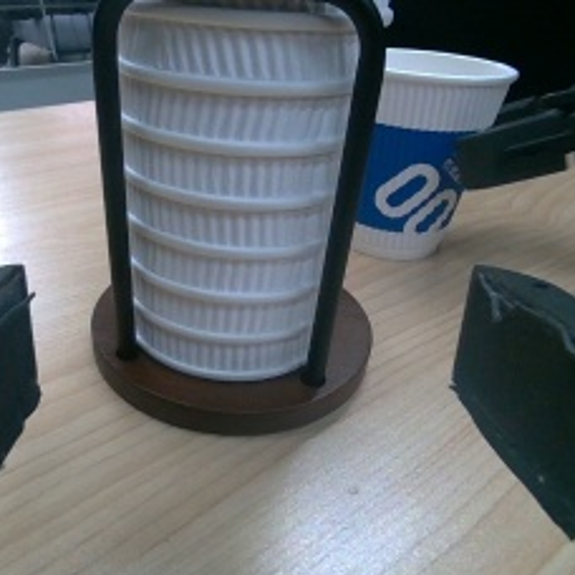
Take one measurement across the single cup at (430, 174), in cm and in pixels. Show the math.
Physical size ≈ 10.8 cm
Endpoints: (415, 258), (453, 53)
Apparent size = √((453 - 415)² + (258 - 53)²) = 208 px
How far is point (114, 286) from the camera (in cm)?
17.5
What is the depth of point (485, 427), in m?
0.09
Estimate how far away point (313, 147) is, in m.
0.14
